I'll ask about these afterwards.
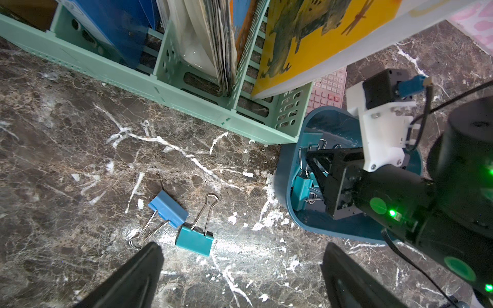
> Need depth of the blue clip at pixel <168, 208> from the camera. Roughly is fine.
23 centimeters
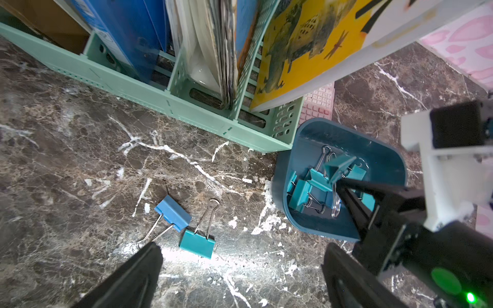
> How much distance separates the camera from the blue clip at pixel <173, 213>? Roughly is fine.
25 centimeters
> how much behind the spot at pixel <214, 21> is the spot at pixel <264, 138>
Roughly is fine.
9 centimeters
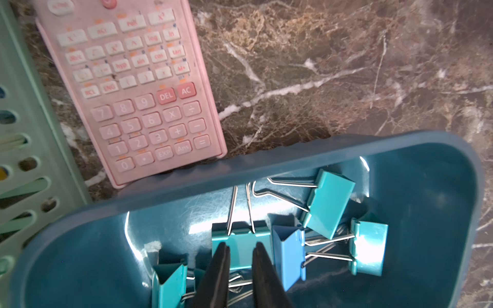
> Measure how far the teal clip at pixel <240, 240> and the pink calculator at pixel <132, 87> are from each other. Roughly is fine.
13 centimeters
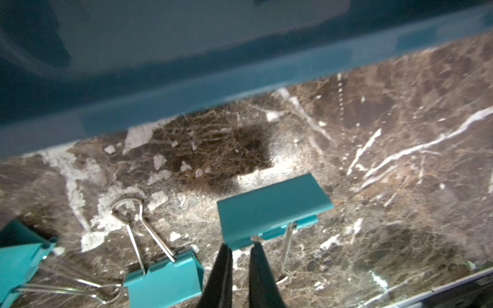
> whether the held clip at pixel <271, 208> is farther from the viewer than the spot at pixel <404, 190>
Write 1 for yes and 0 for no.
0
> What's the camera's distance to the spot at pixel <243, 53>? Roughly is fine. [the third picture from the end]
24 centimeters
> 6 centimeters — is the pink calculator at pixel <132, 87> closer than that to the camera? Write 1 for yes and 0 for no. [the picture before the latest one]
0
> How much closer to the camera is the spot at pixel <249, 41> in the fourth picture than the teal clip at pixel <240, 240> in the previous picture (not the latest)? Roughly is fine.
6 centimeters
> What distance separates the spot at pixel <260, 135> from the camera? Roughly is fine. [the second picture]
22 centimeters
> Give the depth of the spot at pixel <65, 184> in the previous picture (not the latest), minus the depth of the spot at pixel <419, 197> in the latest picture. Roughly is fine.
-4 centimeters
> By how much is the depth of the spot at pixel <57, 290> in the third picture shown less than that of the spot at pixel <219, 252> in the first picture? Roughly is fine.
18 centimeters
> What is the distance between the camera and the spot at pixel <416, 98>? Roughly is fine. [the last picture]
12 centimeters
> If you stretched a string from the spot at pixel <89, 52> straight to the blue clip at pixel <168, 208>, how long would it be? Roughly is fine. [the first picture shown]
17 centimeters
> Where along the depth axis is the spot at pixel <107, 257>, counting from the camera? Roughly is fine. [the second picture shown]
24 centimeters
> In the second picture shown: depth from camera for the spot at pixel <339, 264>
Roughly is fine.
8 centimeters
